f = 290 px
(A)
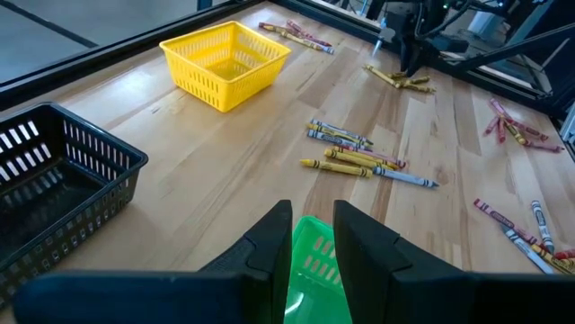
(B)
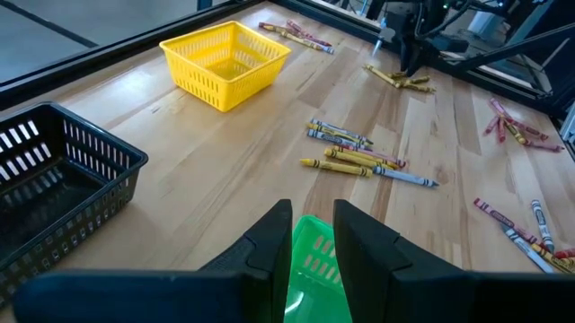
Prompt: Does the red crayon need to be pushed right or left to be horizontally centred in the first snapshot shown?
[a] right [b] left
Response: b

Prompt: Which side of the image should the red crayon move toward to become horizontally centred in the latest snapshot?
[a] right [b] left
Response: b

